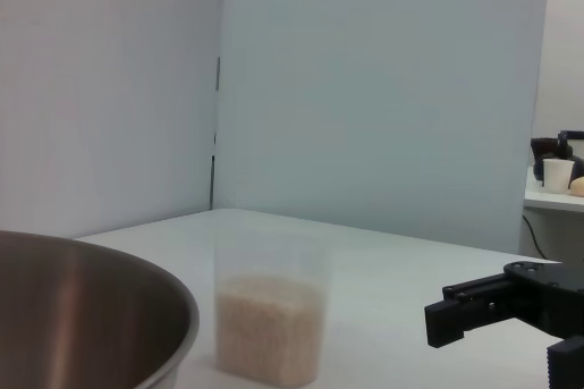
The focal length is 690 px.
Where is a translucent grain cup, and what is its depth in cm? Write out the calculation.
Position in the image: (272, 273)
Endpoints: (217, 305), (326, 309)
Apparent span = √((326 - 217)² + (309 - 305)²) = 109 px
True span ≈ 6.0 cm
Distance from the camera = focal length × true span / apparent span = 690 × 6.0 / 109 = 38.0 cm
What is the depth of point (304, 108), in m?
0.892
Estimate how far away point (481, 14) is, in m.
0.813
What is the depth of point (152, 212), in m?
0.819
